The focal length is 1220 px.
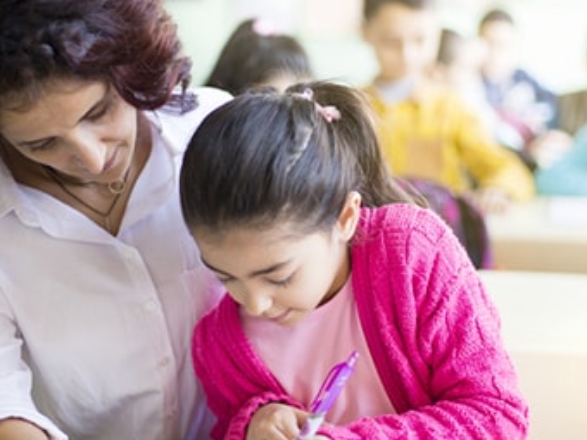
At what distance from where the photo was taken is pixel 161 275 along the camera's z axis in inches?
52.4

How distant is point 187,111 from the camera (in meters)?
1.34

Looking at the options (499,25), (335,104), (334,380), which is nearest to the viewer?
(334,380)

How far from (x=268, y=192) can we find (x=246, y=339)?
20cm

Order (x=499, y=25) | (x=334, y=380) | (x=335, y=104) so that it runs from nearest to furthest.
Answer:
(x=334, y=380) < (x=335, y=104) < (x=499, y=25)

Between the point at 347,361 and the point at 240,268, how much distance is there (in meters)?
0.14

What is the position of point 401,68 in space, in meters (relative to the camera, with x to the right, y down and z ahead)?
(0.30, -0.42, 3.36)

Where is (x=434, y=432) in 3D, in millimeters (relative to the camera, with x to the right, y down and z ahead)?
(129, 194, 1111)

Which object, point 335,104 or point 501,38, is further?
point 501,38

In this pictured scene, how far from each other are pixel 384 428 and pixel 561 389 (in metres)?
0.50

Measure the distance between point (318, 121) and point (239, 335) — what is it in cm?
23

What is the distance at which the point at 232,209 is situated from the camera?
1.11 metres

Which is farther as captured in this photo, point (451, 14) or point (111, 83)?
point (451, 14)

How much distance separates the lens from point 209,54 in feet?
14.1

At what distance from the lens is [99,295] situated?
4.27ft

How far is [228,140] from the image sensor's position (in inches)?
44.1

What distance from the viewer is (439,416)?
1.13 m

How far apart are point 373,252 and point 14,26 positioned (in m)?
0.40

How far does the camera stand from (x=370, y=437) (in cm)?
109

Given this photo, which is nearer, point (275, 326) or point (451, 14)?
point (275, 326)

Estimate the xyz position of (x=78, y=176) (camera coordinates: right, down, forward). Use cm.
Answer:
(-22, -4, 124)

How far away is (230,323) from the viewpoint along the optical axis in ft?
4.10

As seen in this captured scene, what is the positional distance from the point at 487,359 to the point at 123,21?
475mm
